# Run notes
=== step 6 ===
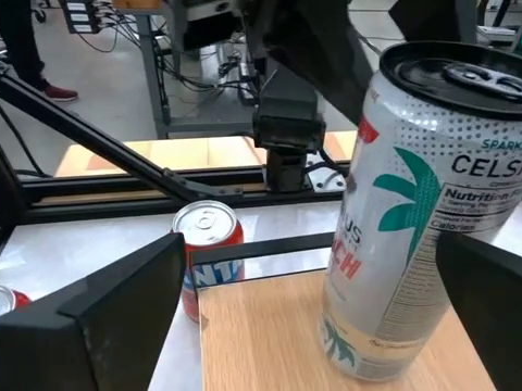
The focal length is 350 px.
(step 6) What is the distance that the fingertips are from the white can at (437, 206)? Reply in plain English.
From the end effector fingertips to the white can at (437, 206) it is 0.04 m.
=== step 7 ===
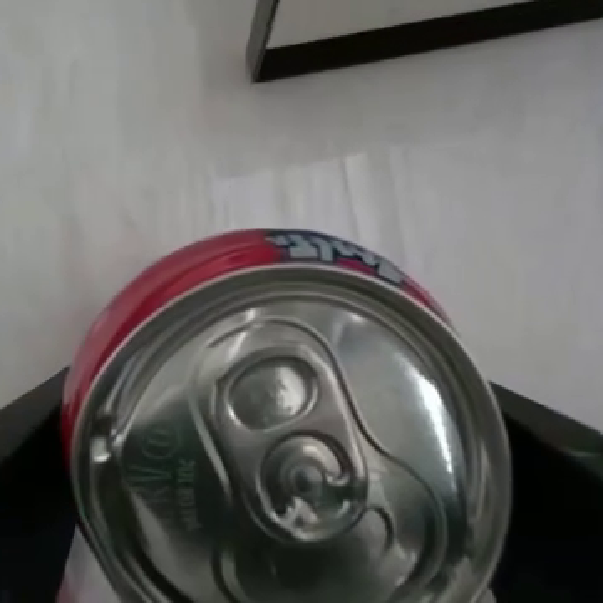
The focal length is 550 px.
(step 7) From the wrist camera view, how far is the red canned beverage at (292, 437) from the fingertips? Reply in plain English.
From the end effector fingertips to the red canned beverage at (292, 437) it is 0.04 m.
